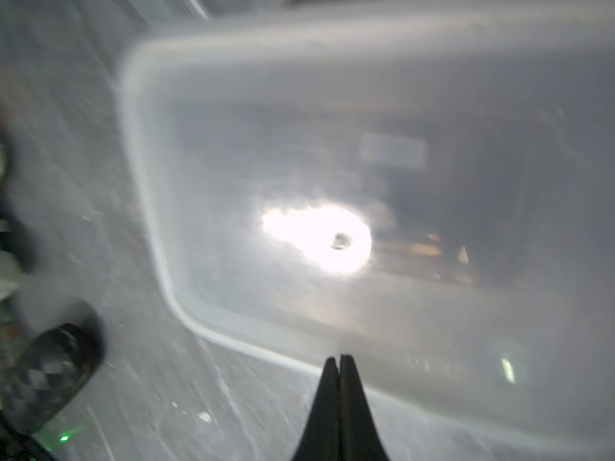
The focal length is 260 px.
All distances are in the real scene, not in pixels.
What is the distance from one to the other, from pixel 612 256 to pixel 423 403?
0.428ft

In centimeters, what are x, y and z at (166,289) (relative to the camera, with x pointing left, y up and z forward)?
(12.4, -4.9, 24.4)

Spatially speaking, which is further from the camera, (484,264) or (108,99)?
(108,99)

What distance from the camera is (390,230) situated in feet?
0.520

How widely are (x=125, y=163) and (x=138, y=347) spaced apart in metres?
0.166

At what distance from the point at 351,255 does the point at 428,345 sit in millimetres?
72

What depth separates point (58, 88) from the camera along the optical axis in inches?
10.50

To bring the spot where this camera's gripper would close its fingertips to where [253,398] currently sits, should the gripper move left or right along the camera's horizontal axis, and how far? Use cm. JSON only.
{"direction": "left", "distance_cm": 5.3}

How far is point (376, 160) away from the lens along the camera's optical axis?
0.512 feet

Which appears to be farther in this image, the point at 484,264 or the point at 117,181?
the point at 117,181

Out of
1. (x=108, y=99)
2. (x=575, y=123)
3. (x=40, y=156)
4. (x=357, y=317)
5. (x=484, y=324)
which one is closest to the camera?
(x=575, y=123)

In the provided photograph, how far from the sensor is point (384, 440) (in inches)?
7.06

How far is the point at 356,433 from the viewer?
2.50 inches

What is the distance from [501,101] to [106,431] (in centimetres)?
46.0

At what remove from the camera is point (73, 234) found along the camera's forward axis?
28.7 centimetres

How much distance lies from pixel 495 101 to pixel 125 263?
31.6 centimetres

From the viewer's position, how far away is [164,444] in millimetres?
274

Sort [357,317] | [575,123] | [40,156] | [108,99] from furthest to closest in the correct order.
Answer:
[40,156] > [108,99] > [357,317] > [575,123]

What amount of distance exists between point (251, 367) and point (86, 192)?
0.740 feet

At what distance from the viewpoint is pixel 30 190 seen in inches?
12.12

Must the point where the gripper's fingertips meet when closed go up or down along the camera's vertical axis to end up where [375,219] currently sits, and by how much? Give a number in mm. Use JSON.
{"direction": "up", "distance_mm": 55}

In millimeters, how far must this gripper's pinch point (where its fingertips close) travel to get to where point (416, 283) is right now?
87

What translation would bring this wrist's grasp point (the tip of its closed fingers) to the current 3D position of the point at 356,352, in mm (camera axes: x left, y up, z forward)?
(-26, -30, 83)

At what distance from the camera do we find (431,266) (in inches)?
5.96

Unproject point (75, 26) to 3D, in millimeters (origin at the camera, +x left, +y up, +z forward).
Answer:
(205, 170, 246)

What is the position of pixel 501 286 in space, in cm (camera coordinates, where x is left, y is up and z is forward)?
(-11.0, -3.0, 13.8)

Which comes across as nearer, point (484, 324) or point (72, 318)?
point (484, 324)
